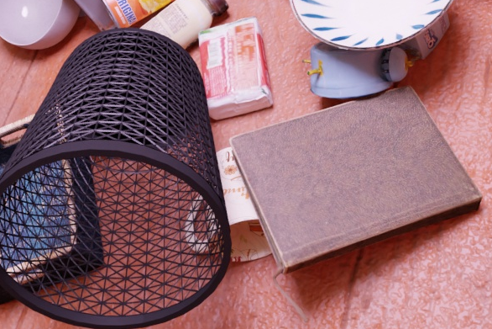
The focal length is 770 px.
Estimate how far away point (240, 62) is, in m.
0.893
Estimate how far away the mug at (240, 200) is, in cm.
81.0
